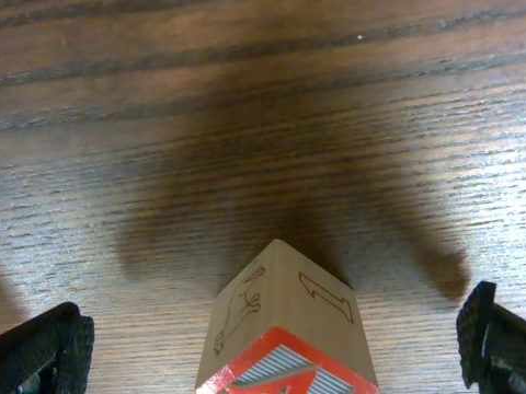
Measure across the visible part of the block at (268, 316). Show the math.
True size ~ 3.9 cm
Endpoints: (212, 316), (359, 316)
Size in pixels = 359 - 212 = 147 px
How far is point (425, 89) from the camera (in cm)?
7.5
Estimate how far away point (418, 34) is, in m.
0.071
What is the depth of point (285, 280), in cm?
8.4
